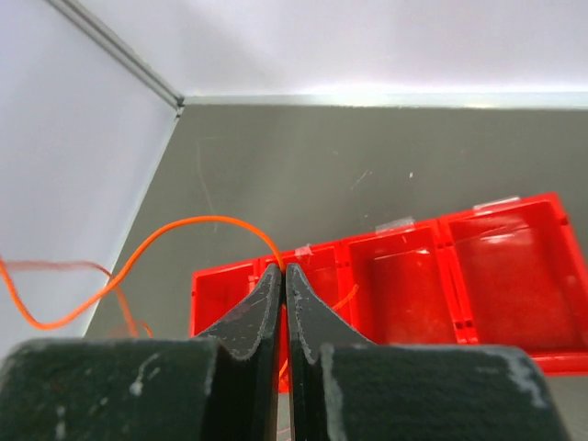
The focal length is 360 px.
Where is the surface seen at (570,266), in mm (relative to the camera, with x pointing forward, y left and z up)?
(361, -280, -44)

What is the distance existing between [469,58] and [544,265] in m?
0.29

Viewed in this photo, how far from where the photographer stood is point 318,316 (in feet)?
0.30

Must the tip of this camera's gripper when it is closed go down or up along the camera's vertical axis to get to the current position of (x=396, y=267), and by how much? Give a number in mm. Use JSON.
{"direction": "down", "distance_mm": 41}

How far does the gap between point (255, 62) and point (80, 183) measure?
44.0 centimetres

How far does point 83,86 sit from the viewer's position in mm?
715

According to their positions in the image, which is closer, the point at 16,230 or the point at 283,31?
the point at 283,31

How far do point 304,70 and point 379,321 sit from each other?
0.44 meters

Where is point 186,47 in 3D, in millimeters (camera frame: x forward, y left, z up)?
(684, 205, 338)

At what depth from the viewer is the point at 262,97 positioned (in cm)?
74.0

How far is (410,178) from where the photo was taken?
0.54 meters

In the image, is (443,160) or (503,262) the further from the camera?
(443,160)

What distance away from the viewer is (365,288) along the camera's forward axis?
48.3 centimetres

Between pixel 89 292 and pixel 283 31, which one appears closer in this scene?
pixel 283 31

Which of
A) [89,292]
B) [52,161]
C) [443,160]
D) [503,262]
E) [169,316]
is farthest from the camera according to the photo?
[89,292]

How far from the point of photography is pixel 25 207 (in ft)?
2.19

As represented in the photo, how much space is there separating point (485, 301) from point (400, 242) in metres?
0.12

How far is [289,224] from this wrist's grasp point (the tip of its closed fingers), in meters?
0.45

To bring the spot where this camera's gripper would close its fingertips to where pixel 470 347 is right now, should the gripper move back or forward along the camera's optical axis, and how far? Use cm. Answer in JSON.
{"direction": "back", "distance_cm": 11.5}

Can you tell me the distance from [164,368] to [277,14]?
597mm

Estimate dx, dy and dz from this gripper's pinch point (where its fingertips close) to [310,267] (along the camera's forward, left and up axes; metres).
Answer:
(0.376, -0.027, -0.044)

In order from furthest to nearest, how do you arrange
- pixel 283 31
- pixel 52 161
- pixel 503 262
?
pixel 52 161 → pixel 283 31 → pixel 503 262

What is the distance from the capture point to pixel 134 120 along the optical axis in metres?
0.82

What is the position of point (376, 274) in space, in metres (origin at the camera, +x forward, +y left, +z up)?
(0.507, -0.116, -0.071)

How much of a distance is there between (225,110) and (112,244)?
388 mm

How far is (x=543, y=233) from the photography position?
41.3cm

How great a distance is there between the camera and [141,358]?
32 millimetres
